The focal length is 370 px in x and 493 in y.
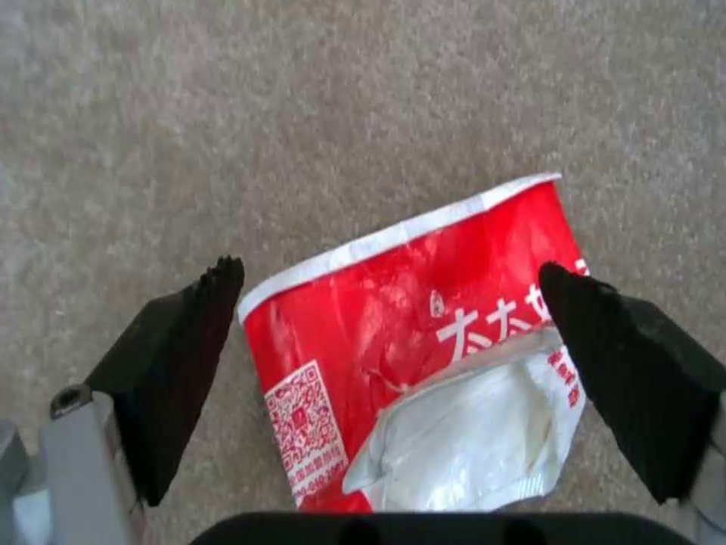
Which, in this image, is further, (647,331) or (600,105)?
(600,105)

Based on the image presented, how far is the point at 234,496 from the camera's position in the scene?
0.489ft

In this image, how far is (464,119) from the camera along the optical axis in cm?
19.8

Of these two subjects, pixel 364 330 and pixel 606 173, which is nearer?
pixel 364 330

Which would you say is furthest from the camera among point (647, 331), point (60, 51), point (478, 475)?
point (60, 51)

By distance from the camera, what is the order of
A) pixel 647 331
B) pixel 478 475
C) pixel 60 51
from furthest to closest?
pixel 60 51
pixel 478 475
pixel 647 331

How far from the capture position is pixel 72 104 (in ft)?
0.581

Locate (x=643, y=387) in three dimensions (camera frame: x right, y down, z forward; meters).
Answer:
(0.066, 0.020, 0.086)

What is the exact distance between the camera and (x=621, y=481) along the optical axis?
0.168 meters

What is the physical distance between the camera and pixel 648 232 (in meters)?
0.196

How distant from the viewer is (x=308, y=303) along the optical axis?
0.536 ft

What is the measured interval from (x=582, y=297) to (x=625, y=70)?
170mm

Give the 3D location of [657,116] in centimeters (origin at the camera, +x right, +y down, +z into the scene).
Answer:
(17.0, -6.8, 21.1)

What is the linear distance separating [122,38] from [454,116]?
0.174 metres

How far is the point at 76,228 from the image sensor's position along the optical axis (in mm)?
165

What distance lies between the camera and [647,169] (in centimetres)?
20.4

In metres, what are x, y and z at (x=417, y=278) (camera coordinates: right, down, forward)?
(0.025, 0.002, 0.173)

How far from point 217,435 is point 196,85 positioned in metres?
0.129

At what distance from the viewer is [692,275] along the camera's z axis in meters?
0.193

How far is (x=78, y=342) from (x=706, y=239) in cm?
31.1

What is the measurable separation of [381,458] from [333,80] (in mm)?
142

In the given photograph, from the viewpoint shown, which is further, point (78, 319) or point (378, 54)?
point (378, 54)
